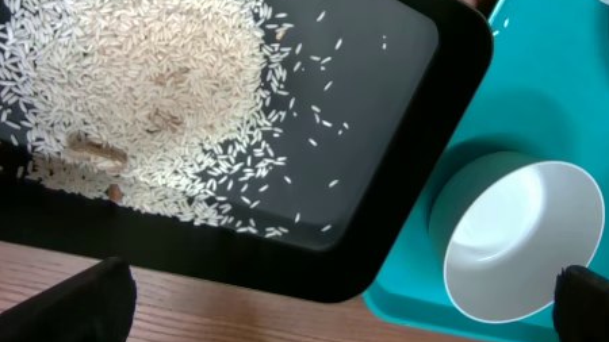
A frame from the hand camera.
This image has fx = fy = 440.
What distance along the pointing axis separates the jaws from the rice located at (x=130, y=60)?
1: 141 millimetres
2: 231 millimetres
1
What distance along the pointing axis separates the jaws from the black tray located at (x=426, y=85)?
1: 185 millimetres
2: 103 millimetres
1
I'm trying to aim at the rice located at (x=130, y=60) — tell me the sideways and up/down shift.
1: 108 millimetres to the right; 6 millimetres up
2: 108 millimetres to the left; 6 millimetres up
2
Please check if the fingers are aligned to the black tray located at (x=426, y=85) within 40 millimetres.
1: No
2: Yes
1
